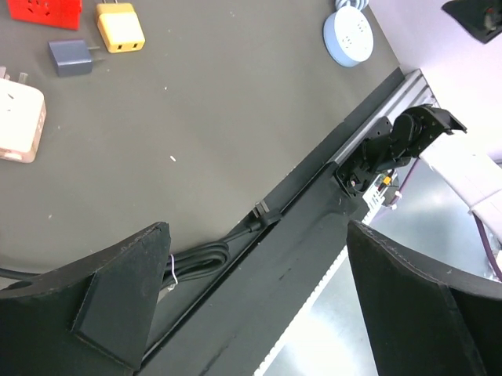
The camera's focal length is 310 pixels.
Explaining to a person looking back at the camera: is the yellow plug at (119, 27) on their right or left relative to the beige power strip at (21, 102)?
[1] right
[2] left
[2]
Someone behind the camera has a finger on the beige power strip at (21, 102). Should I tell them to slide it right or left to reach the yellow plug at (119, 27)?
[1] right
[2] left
[1]
